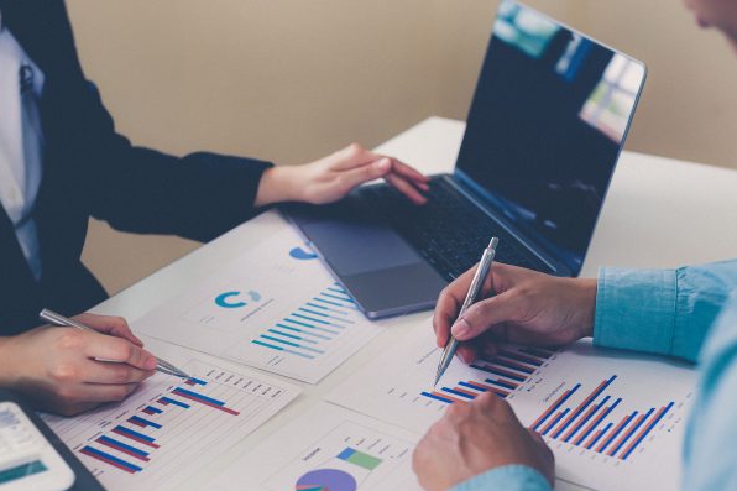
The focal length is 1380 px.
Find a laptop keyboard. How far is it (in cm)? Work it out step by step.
Location: (444, 228)
Edge pixels: (357, 193), (548, 270)
Apparent size = √((548 − 357)² + (270 − 193)²) = 206 px
Real size ≈ 20.8 cm
Depth = focal length × real size / apparent size = 1380 × 20.8 / 206 = 139.3 cm
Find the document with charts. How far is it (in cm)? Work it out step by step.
Location: (552, 401)
Edge pixels: (361, 369), (683, 433)
Apparent size = √((683 − 361)² + (433 − 369)²) = 328 px
Real size ≈ 26.3 cm
Depth = focal length × real size / apparent size = 1380 × 26.3 / 328 = 110.7 cm
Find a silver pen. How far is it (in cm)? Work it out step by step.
Location: (468, 304)
Edge pixels: (434, 387), (496, 238)
Apparent size = √((496 − 434)² + (387 − 238)²) = 161 px
Real size ≈ 13.7 cm
Depth = focal length × real size / apparent size = 1380 × 13.7 / 161 = 117.4 cm
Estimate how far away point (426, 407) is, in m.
1.10
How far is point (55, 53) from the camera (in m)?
1.39
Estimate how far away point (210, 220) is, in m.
1.47
